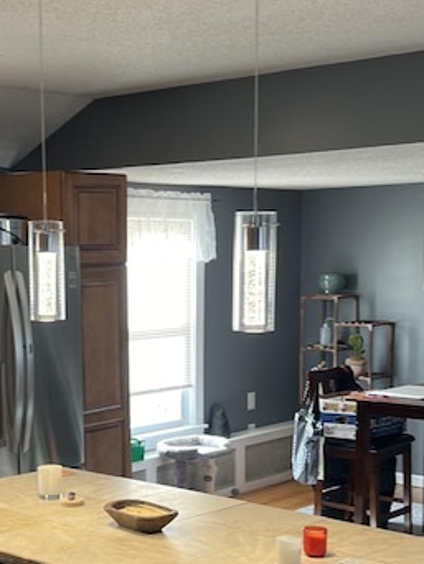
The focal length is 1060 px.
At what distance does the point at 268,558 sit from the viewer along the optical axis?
2.70m

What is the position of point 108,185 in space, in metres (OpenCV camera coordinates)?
(-0.52, -0.47, 5.31)

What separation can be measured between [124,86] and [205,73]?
1.53 feet

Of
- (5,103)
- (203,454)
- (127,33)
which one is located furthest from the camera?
(203,454)

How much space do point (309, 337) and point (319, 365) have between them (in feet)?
0.92

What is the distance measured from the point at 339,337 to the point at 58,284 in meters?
5.25

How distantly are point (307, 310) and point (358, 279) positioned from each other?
51 cm

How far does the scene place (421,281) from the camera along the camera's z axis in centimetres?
760

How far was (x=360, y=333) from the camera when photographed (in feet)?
25.9

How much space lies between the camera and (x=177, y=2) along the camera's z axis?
312 centimetres

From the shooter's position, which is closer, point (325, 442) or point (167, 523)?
point (167, 523)

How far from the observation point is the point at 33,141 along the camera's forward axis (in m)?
5.39

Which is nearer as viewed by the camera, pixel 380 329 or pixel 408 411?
pixel 408 411

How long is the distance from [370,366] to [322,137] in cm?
382

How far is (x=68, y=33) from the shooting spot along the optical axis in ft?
11.6

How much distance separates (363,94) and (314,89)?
0.23 meters

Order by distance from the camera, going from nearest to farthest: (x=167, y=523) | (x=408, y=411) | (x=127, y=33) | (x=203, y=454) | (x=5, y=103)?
(x=167, y=523)
(x=127, y=33)
(x=5, y=103)
(x=408, y=411)
(x=203, y=454)

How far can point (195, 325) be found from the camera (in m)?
7.28

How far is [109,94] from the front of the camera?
4945 mm

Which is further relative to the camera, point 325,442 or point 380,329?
point 380,329

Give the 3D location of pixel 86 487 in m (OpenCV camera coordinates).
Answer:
(-0.42, 0.70, 3.52)

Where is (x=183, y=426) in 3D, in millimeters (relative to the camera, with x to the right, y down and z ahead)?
(-192, 996, 7247)

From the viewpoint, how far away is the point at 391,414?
232 inches
